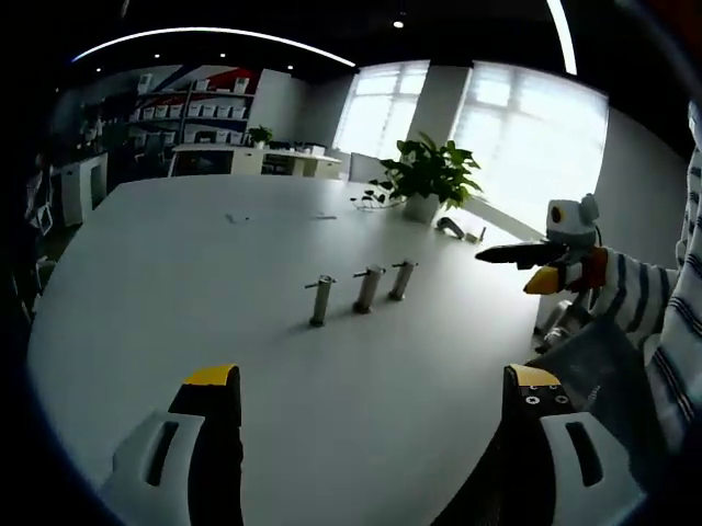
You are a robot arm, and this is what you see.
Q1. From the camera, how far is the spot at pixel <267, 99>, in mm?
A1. The depth is 3772 mm.

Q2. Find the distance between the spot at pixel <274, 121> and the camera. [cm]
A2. 419.7 cm.

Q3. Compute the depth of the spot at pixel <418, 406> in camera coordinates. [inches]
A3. Depth: 7.9 in.

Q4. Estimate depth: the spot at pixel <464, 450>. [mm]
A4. Depth: 157 mm.

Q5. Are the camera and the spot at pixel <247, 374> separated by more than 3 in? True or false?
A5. True

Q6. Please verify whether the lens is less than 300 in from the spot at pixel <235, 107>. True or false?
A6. True

